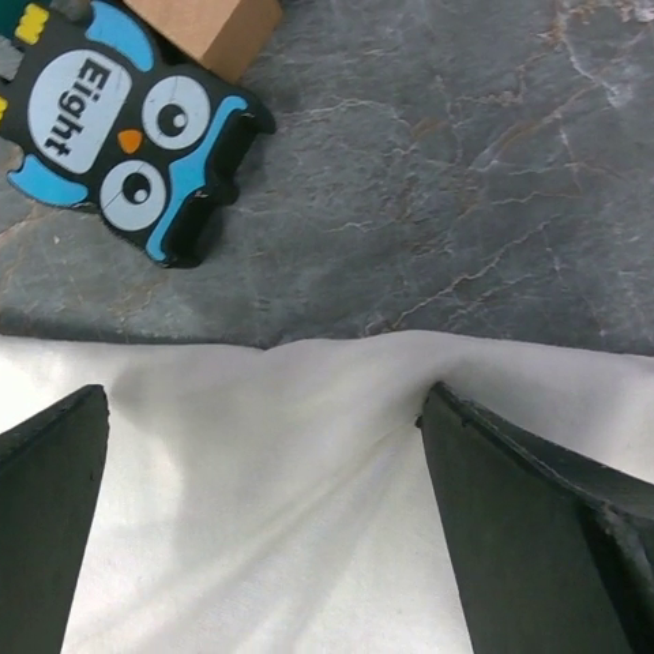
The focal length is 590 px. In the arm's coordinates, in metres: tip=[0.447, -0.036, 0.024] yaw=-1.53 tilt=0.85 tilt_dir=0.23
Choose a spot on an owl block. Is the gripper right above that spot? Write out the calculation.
Owl block: at (121, 130)
Spot straight below the gripper: (274, 387)
Offset right in the image ≈ -0.035 m
Offset up in the image ≈ 0.066 m
Image right, in the arm's axes = (cos(yaw), sin(yaw)) = (cos(-1.53), sin(-1.53)) = (0.041, -0.999)
Image up, in the arm's axes = (-sin(yaw), cos(yaw)) = (0.999, 0.041)
Move = offset right * image right + offset up * image up = -0.035 * (0.041, -0.999) + 0.066 * (0.999, 0.041) = (0.064, 0.038) m
Target = tip + move = (0.447, -0.036) + (0.064, 0.038) = (0.511, 0.002) m
Length of the move = sqrt(0.064^2 + 0.038^2) = 0.074 m
Lined up (within 0.02 m)? 0.074 >= 0.02, so no
